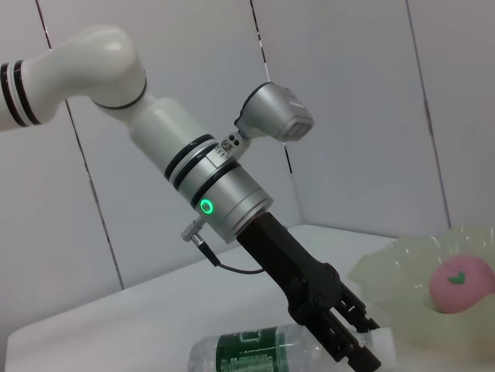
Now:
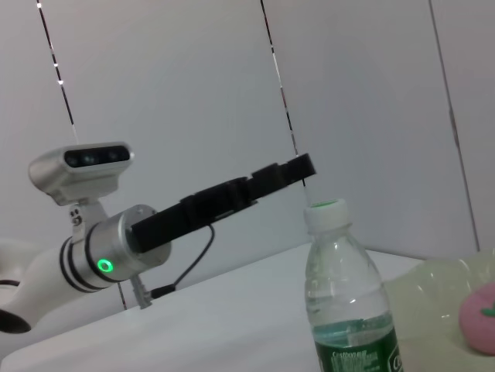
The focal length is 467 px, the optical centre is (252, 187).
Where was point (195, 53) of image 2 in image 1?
[186, 44]
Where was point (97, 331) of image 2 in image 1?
[95, 308]
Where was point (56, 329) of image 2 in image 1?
[55, 308]
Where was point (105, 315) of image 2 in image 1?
[102, 294]
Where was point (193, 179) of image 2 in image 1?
hidden
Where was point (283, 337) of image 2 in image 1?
[273, 308]
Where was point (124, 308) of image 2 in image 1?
[120, 287]
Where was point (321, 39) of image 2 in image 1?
[306, 33]
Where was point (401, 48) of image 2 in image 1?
[380, 43]
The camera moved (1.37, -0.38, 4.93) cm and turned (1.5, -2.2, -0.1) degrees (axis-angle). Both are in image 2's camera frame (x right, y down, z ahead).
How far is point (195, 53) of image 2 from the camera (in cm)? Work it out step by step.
Match in image 1: (186, 44)
Lens distortion: small
Corrected for the turn = (186, 44) rotated by (-1.5, 2.2, 0.1) degrees = (205, 58)
Shift in x = 205 - 195 = 10 px
Pixels from centre = 205 - 252 = -47 px
Depth = (focal length * move right - pixels from centre * move ahead) / shift = (467 * 1.37 - (-47) * 4.93) / 10 = (639.79 - (-231.71)) / 10 = 871.5 / 10 = 87.2 cm
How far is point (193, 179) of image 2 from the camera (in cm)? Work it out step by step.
Match in image 1: hidden, so can't triangulate
Estimated depth ~ 89.4 cm
